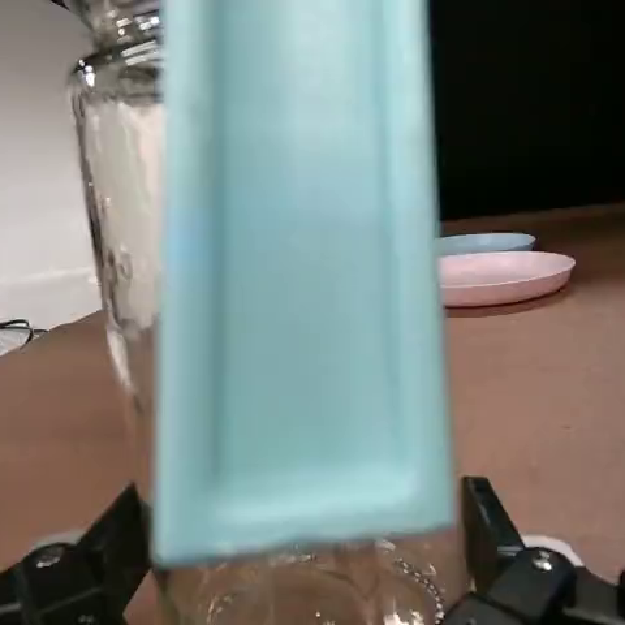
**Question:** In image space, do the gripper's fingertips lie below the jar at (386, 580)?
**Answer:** No.

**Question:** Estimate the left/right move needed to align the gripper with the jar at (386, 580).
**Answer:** Right 1.9 centimeters.

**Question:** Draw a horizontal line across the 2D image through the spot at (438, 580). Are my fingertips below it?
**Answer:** No.

